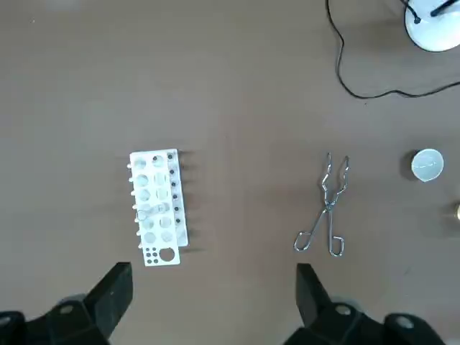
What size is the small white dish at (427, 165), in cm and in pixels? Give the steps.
Physical span ≈ 6.8 cm
Opposite edges: (415, 176), (439, 152)
Span in the image = √((439 - 415)² + (176 - 152)²) = 34 px
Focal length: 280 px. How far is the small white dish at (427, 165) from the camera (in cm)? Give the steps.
Distance from the camera = focal length · physical span / span in the image = 280 · 6.8 / 34 = 56.0 cm
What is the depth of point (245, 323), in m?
0.669
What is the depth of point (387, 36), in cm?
56.0
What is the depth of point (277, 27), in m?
0.563
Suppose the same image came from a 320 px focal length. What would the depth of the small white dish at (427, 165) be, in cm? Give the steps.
Distance from the camera = focal length · physical span / span in the image = 320 · 6.8 / 34 = 64.0 cm
